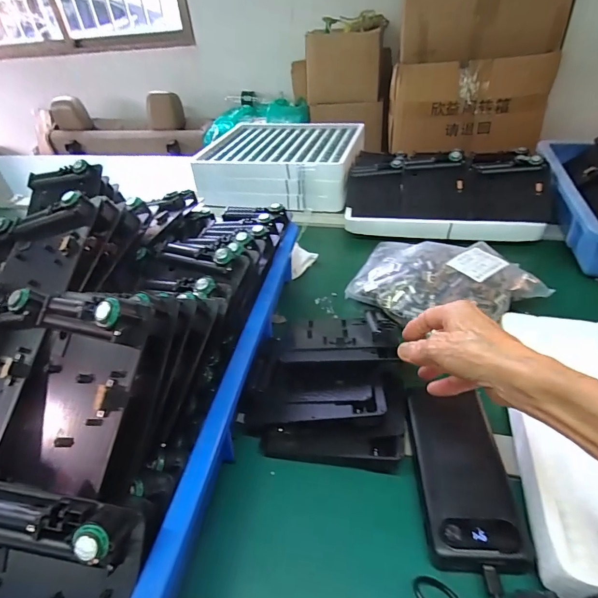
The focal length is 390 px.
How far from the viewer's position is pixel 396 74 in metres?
1.751

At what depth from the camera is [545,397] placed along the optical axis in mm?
223

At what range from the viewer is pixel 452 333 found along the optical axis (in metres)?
0.283

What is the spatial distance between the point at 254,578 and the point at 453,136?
6.342ft

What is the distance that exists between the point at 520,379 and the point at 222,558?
263 millimetres

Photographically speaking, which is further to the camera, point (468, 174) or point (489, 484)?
point (468, 174)

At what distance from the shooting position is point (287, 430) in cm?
35.9

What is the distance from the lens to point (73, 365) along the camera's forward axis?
28.3 cm

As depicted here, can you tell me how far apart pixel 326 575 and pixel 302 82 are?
248.3 centimetres

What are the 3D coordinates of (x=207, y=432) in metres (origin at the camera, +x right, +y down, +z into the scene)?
(-0.071, 0.104, 0.303)

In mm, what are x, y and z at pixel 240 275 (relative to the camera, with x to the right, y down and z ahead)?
(-62, -26, 408)

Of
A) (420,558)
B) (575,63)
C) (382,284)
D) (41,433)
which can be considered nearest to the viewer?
(41,433)

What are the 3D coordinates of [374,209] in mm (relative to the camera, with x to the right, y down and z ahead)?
(138, -163, 701)

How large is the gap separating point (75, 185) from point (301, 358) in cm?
42.3

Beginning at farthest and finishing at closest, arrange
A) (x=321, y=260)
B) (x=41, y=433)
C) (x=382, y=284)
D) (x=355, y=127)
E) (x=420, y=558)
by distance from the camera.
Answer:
(x=355, y=127) → (x=321, y=260) → (x=382, y=284) → (x=420, y=558) → (x=41, y=433)

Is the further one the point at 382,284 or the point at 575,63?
the point at 575,63

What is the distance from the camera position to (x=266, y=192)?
0.806 m

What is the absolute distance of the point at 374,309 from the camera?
52.5 cm

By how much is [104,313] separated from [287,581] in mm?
251

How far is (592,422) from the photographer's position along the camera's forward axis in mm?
204

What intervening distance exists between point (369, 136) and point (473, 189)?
5.072 feet

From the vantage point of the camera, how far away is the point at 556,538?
0.876ft
